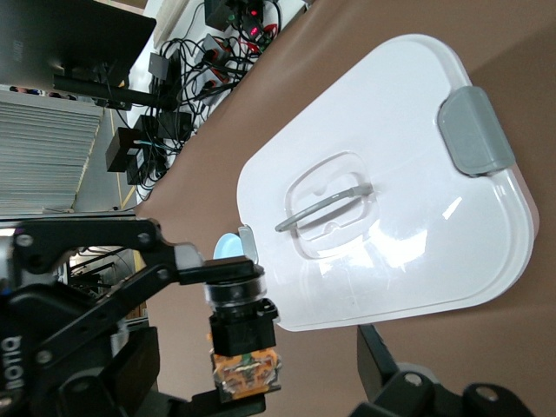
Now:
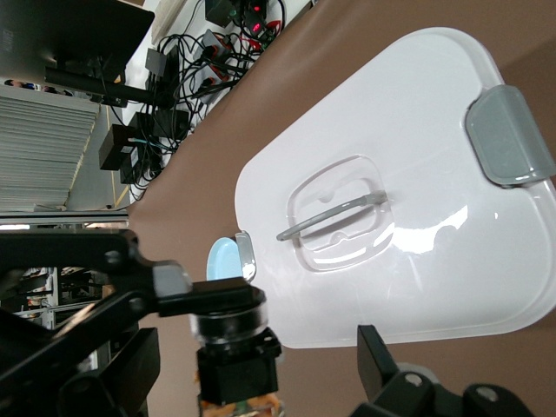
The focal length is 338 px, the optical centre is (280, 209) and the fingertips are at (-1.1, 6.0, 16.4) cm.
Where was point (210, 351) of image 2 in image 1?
[220, 314]
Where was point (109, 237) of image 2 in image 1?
[140, 222]
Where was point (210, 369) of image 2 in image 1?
[221, 328]
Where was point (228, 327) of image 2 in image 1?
[235, 293]
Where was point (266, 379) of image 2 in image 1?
[266, 336]
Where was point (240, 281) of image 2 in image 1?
[243, 258]
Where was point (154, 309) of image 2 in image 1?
[175, 279]
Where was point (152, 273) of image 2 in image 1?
[174, 251]
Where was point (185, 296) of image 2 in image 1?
[200, 269]
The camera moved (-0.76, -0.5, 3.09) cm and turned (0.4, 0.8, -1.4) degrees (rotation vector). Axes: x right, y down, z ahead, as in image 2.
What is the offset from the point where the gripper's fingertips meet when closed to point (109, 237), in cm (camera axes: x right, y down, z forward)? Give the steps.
Match in image 1: (140, 222)
Lens distortion: small, but the parallax is too slight for a reliable depth
Depth: about 14.9 cm
Right of the camera = (x - centre x) * depth / focal length = (109 - 280) * 14.9 / 338 = -7.5 cm
Down from the camera = (y - centre y) * depth / focal length = (237 - 209) * 14.9 / 338 = 1.2 cm
Offset = (right, down, depth) - fingertips = (-7.5, 1.2, 14.9) - (-1.1, 6.0, 16.4) = (-6.4, -4.8, -1.5) cm
Would closing now pinch that exact spot? no
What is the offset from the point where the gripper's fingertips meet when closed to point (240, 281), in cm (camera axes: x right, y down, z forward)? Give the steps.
Match in image 1: (243, 258)
Lens distortion: small
With the camera's turn undone = (243, 258) rotated by (-0.4, -0.8, 1.4) degrees = (237, 260)
Parallax in y = 260 - 281 = -21 px
Pixels from centre = 260 - 209 = 51 px
Depth = (focal length * move down - pixels from centre * move ahead) / parallax = (338 * (-0.5) - 51 * 3.09) / (-21) = (-169 - 157.59) / (-21) = -326.59 / (-21) = 15.6 cm
Right of the camera = (x - centre x) * depth / focal length = (240 - 280) * 15.6 / 338 = -1.8 cm
Down from the camera = (y - centre y) * depth / focal length = (281 - 209) * 15.6 / 338 = 3.3 cm
Offset = (right, down, depth) - fingertips = (-1.8, 3.3, 15.6) - (-1.1, 6.0, 16.4) = (-0.7, -2.7, -0.8) cm
Would closing now pinch that exact spot? no
